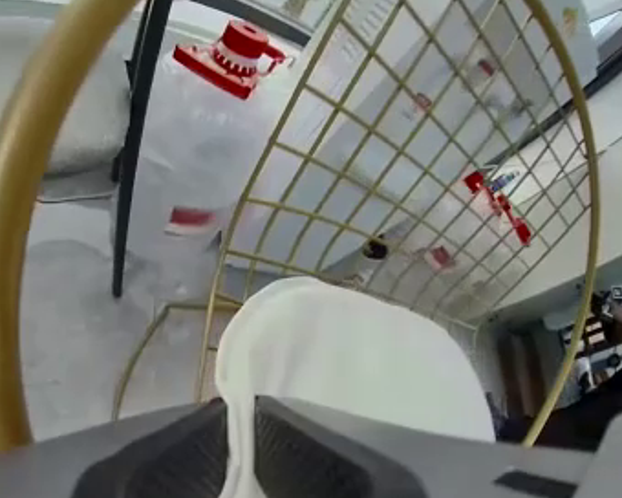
- the depth at pixel (97, 401)? Measure in mm. Answer in a sentence.
- The distance between the lens and pixel (97, 401) is 399 mm.
- the depth at pixel (35, 389)? Measure in mm. Answer in a sentence.
- The distance between the lens and pixel (35, 389) is 328 mm.
- the depth at pixel (59, 216)? Measure in mm. Answer in a sentence.
- The distance between the lens and pixel (59, 216) is 518 mm.
